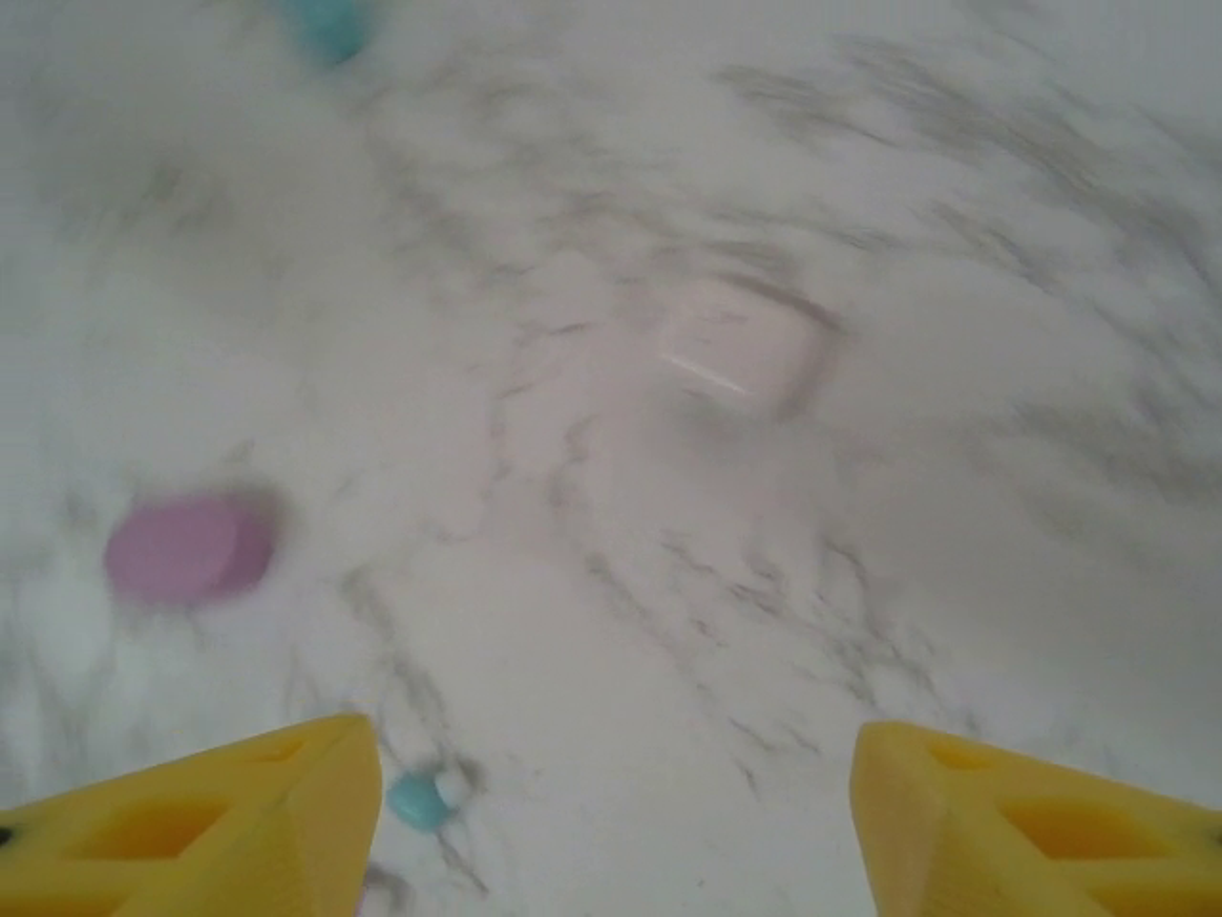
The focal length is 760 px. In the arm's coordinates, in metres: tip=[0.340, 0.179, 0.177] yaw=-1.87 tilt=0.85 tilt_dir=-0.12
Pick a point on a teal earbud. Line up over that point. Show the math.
Teal earbud: pixel (422, 799)
Spot straight below the gripper: (718, 759)
Error right in the image ≈ -0.096 m
Error up in the image ≈ -0.013 m
Image right, in the arm's axes = (cos(yaw), sin(yaw)) = (cos(-1.87), sin(-1.87)) = (-0.295, -0.956)
Image up, in the arm's axes = (-sin(yaw), cos(yaw)) = (0.956, -0.295)
Move = error right × image right + error up × image up = -0.096 × (-0.295, -0.956) + (-0.013) × (0.956, -0.295) = (0.016, 0.096) m
Goal = tip + move = (0.340, 0.179) + (0.016, 0.096) = (0.356, 0.275) m
Distance to move = √(0.016² + 0.096²) = 0.097 m
Already lined up (within 0.02 m)? 0.097 ≥ 0.02, so no
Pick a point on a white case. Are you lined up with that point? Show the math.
White case: pixel (743, 348)
Spot straight below the gripper: (718, 759)
Error right in the image ≈ 0.018 m
Error up in the image ≈ 0.136 m
Image right, in the arm's axes = (cos(yaw), sin(yaw)) = (cos(-1.87), sin(-1.87)) = (-0.295, -0.956)
Image up, in the arm's axes = (-sin(yaw), cos(yaw)) = (0.956, -0.295)
Move = error right × image right + error up × image up = 0.018 × (-0.295, -0.956) + 0.136 × (0.956, -0.295) = (0.125, -0.057) m
Goal = tip + move = (0.340, 0.179) + (0.125, -0.057) = (0.465, 0.122) m
Distance to move = √(0.125² + (-0.057)²) = 0.137 m
Lined up (within 0.02 m)? 0.137 ≥ 0.02, so no
